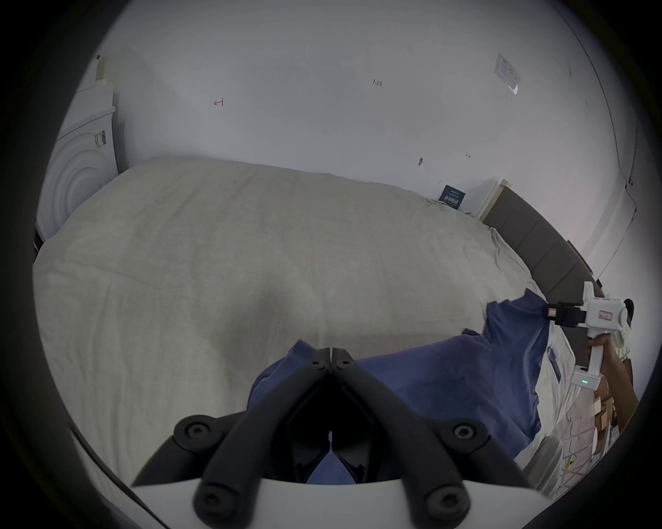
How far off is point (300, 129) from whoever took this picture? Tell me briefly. Close to 0.705 m.
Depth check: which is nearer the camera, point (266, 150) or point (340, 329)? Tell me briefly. That's point (340, 329).
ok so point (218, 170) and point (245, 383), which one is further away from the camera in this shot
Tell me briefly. I'd go with point (218, 170).
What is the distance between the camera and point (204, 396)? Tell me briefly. Point (204, 396) sits about 0.175 m away.
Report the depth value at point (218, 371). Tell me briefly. Looks like 0.204 m.
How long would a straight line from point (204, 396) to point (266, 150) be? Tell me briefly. I'd say 0.901 m.
